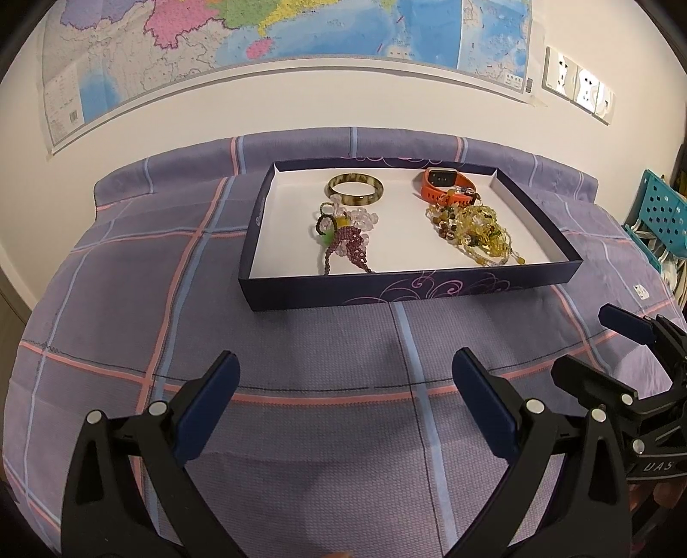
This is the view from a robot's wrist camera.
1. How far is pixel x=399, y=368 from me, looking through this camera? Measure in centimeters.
15cm.
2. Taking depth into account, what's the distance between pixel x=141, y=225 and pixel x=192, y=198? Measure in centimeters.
7cm.
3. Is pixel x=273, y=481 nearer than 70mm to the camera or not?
No.
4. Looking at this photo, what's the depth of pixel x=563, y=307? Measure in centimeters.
18cm.
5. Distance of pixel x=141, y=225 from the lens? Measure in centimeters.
24cm.
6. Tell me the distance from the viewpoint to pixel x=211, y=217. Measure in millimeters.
249mm.
